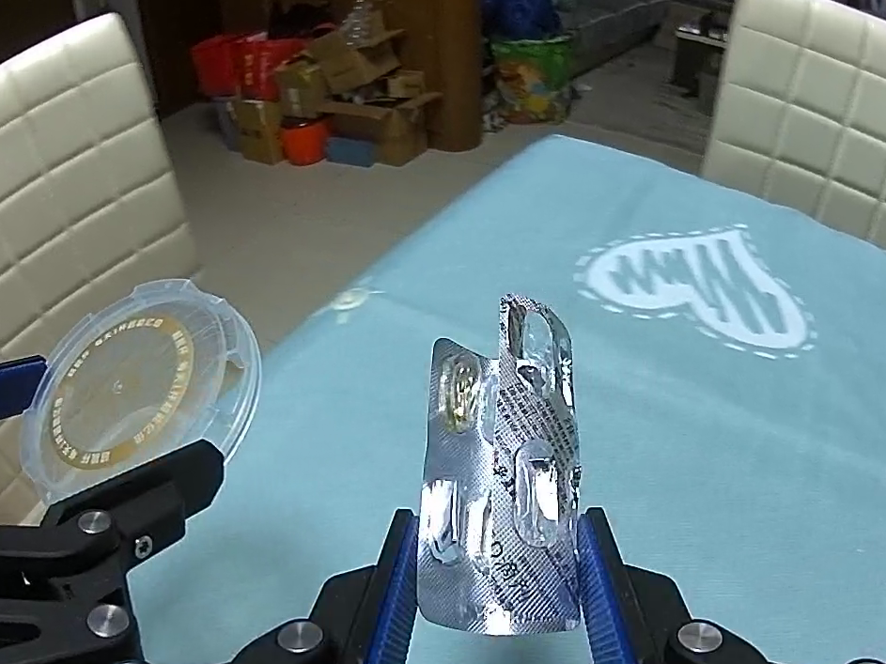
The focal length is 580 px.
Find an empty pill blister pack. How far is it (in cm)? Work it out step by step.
Position in the image: (504, 467)
Opposite edges: (497, 355), (501, 636)
Size in pixels = sqrt((501 - 497)**2 + (636 - 355)**2) = 281 px
Physical size ~ 5.9 cm
Distance = focal length * physical size / size in pixels = 580 * 5.9 / 281 = 12.2 cm
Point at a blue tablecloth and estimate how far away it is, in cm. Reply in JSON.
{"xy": [828, 448], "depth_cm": 28.7}
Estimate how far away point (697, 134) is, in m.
2.480
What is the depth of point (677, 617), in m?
0.079
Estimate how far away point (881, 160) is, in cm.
47.0
